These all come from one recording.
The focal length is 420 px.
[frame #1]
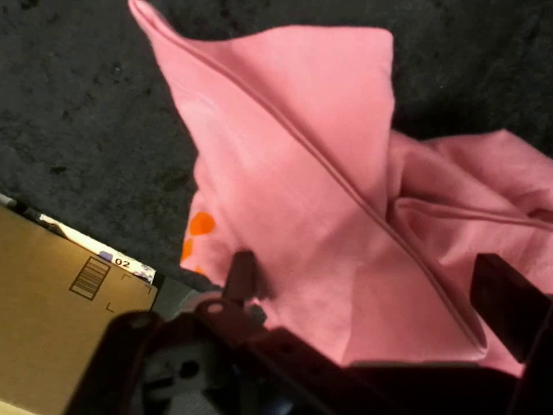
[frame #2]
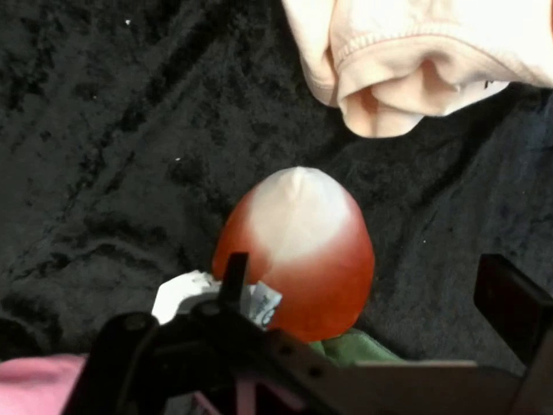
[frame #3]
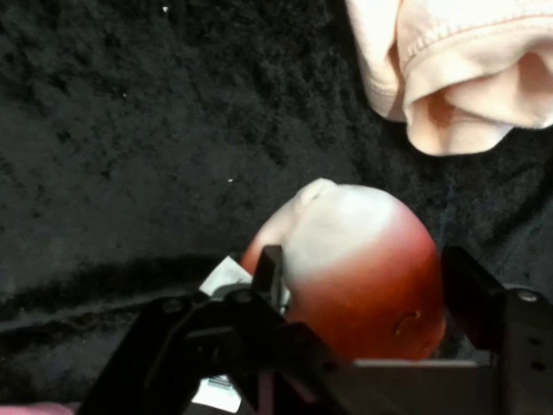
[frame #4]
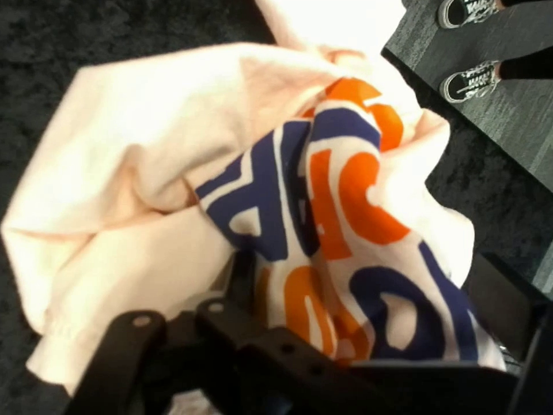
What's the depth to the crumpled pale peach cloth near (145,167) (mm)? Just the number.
133
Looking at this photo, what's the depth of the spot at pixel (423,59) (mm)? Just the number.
1164
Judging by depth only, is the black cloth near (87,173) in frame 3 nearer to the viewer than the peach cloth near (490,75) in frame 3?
No.
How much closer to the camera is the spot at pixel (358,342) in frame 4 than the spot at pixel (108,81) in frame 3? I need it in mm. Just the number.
46
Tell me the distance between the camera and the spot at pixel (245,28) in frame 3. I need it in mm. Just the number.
182
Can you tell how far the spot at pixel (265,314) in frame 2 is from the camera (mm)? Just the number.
164
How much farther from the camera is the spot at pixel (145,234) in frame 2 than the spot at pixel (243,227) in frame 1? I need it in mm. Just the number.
52
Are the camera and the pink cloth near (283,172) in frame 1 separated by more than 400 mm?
No.
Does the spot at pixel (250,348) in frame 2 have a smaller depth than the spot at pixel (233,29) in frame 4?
Yes.
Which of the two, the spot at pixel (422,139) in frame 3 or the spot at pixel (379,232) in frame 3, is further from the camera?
spot at pixel (422,139) in frame 3
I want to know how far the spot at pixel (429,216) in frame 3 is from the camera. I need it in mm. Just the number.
204
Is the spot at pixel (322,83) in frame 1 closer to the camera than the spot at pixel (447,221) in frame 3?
Yes.
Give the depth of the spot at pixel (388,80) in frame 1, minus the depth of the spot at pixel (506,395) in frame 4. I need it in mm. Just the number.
79
